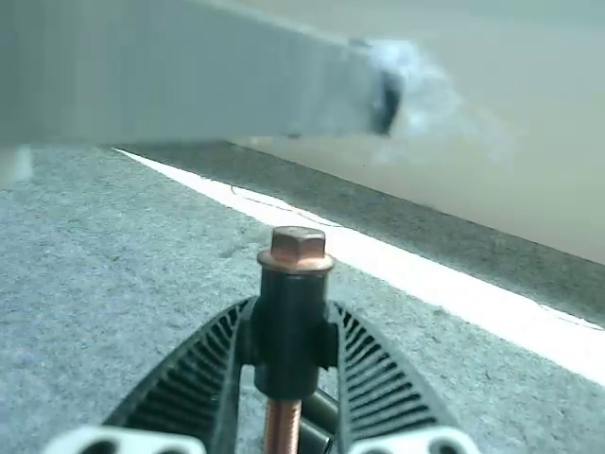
Compute the depth of the sleeve at [285, 294] in camera coordinates.
A. 11.1 cm B. 23.6 cm
A
Tell me if the spot at pixel [270, 303] is farther away than the spot at pixel [402, 177].
A. Yes B. No
B
How far away from the viewer does the spot at pixel [412, 26] sit?
A. 94.2 cm B. 44.6 cm
B
